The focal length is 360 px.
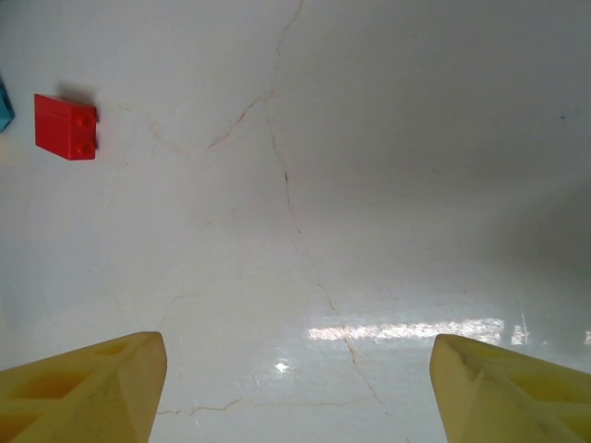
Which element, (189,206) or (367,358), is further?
(189,206)

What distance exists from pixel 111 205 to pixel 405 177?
0.581 ft

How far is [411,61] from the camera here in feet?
0.39

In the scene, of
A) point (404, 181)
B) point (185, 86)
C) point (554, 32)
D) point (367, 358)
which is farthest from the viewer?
point (185, 86)

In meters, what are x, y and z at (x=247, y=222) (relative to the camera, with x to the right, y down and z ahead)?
(-0.021, 0.001, 0.168)

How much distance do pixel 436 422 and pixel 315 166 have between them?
0.359ft

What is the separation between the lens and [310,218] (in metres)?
0.15

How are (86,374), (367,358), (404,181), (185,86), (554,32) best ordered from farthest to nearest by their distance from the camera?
(185,86), (367,358), (404,181), (554,32), (86,374)

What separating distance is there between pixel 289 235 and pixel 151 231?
9.2 centimetres

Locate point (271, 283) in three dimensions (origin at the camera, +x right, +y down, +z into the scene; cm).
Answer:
(-1.0, 2.9, 16.7)

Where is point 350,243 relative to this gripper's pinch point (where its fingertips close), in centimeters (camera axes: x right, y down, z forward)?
(2.1, -2.5, 4.9)

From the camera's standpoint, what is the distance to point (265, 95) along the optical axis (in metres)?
0.15

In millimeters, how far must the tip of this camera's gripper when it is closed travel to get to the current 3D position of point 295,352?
78

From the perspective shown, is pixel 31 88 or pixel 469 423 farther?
pixel 31 88

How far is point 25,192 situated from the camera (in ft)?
0.90

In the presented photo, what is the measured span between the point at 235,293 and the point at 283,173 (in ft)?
0.22

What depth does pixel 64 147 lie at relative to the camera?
20.8 cm

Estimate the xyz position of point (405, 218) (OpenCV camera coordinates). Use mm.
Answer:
(40, -1, 130)

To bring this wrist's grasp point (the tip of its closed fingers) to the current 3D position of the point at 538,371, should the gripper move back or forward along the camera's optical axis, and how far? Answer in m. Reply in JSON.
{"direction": "back", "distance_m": 0.022}

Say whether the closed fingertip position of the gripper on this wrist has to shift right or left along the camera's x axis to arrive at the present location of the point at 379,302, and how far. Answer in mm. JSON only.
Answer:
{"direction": "right", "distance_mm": 32}

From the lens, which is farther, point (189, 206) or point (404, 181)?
point (189, 206)

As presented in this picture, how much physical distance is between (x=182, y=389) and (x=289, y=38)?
0.20 metres

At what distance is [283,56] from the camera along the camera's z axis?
0.14m

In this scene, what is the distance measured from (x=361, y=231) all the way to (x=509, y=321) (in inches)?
2.27

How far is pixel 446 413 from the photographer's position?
0.09 m

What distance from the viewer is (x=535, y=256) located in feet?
0.37

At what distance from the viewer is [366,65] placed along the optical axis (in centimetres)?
12.8
